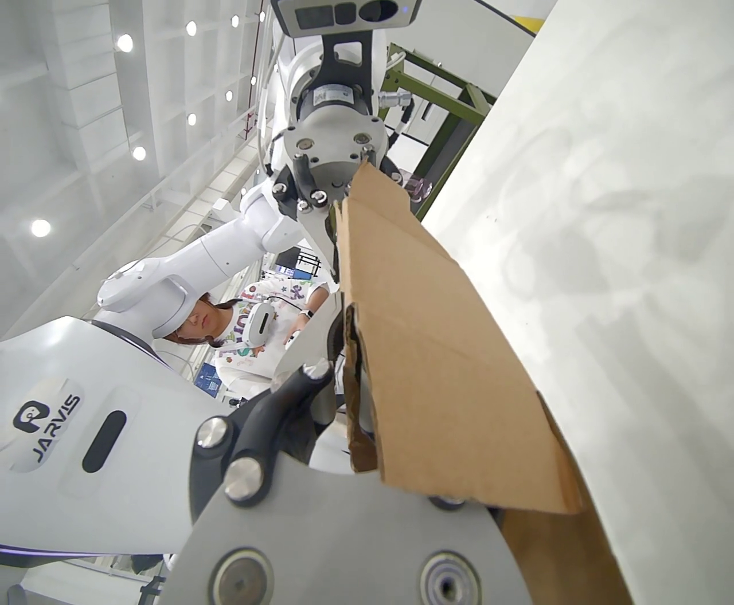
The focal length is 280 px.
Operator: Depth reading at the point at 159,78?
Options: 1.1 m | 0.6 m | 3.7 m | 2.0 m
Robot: 3.7 m
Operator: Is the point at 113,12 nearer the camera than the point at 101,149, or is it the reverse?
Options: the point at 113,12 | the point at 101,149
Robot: the point at 113,12
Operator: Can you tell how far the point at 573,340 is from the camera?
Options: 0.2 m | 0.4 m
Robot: 0.2 m
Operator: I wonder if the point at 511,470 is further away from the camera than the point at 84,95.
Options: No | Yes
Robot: No
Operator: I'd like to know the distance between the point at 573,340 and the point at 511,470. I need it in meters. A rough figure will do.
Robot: 0.2 m
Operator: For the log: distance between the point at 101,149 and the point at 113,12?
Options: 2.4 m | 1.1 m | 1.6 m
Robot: 1.6 m
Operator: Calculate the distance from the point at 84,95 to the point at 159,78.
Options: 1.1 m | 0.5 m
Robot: 1.1 m
